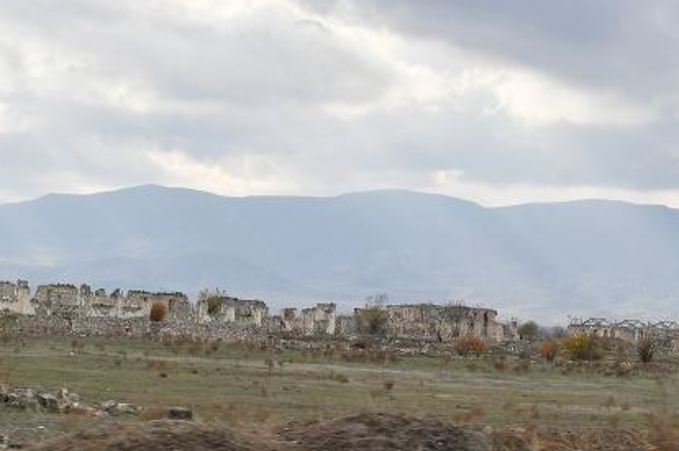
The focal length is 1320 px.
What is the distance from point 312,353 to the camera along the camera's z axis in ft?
209

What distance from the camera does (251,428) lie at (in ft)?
67.1

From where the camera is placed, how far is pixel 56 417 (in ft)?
83.3

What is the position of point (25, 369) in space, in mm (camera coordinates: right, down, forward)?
(-9385, 4331, 39517)

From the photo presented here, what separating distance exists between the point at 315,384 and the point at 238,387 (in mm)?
4358

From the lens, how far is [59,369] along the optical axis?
4062cm

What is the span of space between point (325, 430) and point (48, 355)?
31.0m

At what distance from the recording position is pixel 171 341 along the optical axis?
64983mm

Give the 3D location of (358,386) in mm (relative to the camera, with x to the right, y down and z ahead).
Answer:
(604, 5107, 41650)

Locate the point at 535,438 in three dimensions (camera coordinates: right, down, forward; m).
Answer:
(3.41, 3.72, 22.81)

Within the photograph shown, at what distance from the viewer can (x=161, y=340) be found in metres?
66.6

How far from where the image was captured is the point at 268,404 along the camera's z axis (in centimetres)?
3167

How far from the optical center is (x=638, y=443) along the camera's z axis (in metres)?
22.6

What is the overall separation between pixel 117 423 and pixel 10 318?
177 ft

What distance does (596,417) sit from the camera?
108ft

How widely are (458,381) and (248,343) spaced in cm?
2394

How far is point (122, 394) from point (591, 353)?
42.4m

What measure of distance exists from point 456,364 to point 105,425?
39133 millimetres
